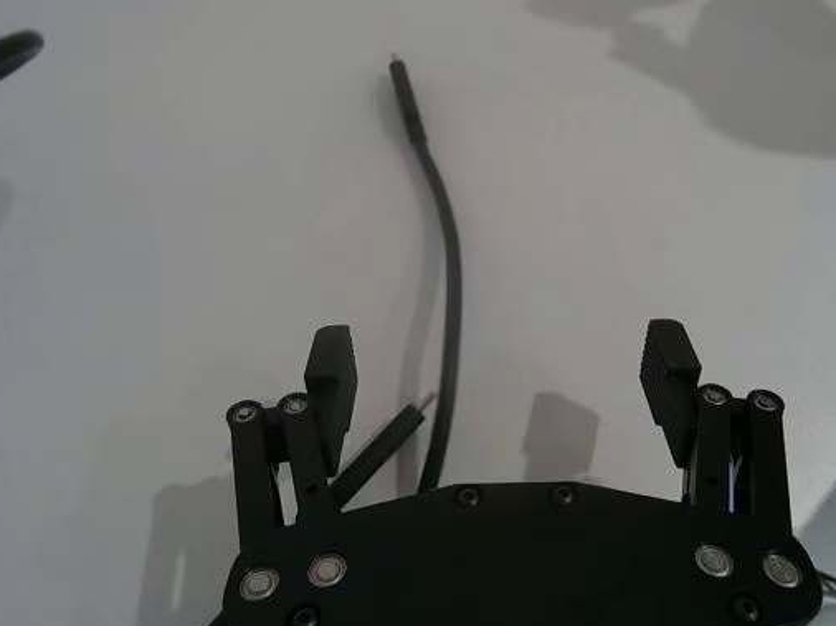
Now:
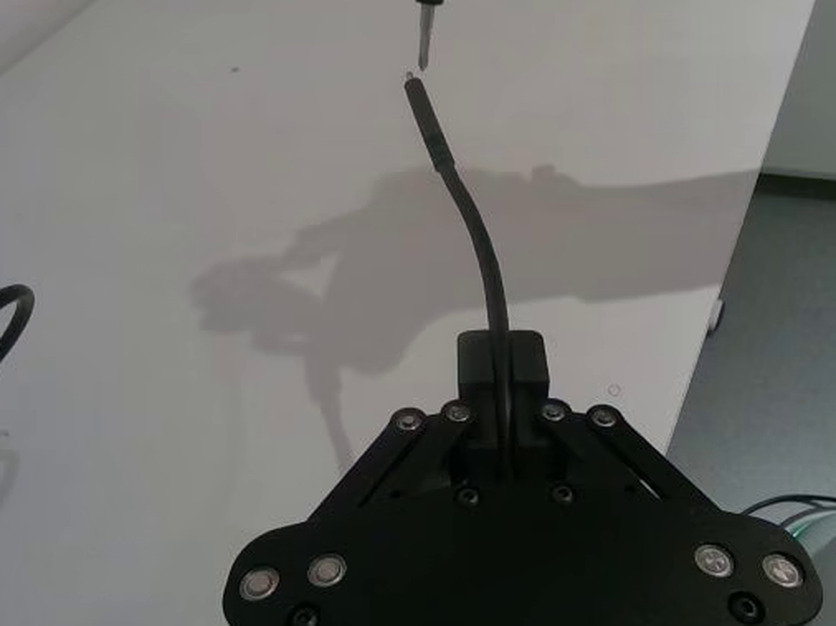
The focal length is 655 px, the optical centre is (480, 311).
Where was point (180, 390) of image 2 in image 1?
[189, 220]
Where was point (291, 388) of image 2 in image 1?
[322, 268]
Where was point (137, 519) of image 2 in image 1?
[77, 360]
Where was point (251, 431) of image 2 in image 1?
[254, 304]
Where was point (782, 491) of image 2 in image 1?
hidden
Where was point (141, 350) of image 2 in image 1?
[162, 155]
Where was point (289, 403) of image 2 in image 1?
[313, 287]
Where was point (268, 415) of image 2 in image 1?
[282, 291]
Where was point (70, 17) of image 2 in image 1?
out of view
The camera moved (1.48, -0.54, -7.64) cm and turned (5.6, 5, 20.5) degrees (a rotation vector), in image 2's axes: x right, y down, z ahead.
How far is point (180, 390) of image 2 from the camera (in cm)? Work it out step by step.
Same point in image 1: (189, 220)
Lens distortion: small
Without the rotation = (189, 220) rotated by (-5.6, -5, -20.5) degrees = (116, 403)
Parallax in x = 116 - 180 = -64 px
Pixels from centre = 116 - 480 = -364 px
Depth = (focal length · move right - pixels from centre · move ahead) / parallax = (655 · 1.48 - (-364) · (-7.64)) / (-64) = (969.4 - 2780.96) / (-64) = -1811.56 / (-64) = 28.3 cm
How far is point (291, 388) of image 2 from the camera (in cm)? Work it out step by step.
Same point in image 1: (322, 268)
Lens distortion: small
Without the rotation = (322, 268) rotated by (-5.6, -5, -20.5) degrees = (267, 401)
Parallax in x = 267 - 291 = -24 px
Pixels from centre = 267 - 480 = -213 px
Depth = (focal length · move right - pixels from centre · move ahead) / parallax = (655 · 1.48 - (-213) · (-7.64)) / (-24) = (969.4 - 1627.32) / (-24) = -657.92 / (-24) = 27.4 cm
